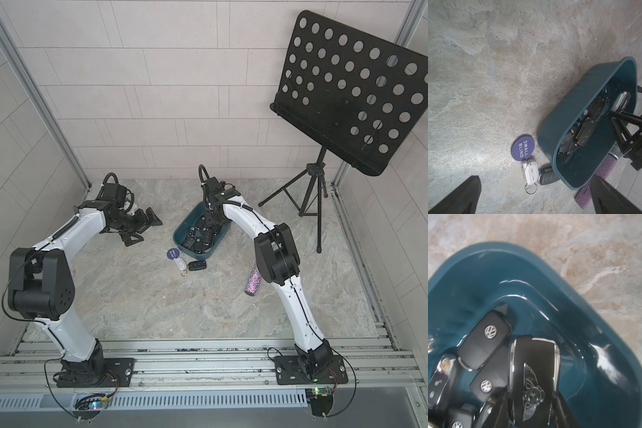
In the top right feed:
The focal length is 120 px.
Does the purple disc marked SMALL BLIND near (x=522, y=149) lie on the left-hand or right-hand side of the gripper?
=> Left.
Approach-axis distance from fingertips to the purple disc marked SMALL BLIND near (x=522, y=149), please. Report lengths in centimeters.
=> Around 10.1 centimeters.
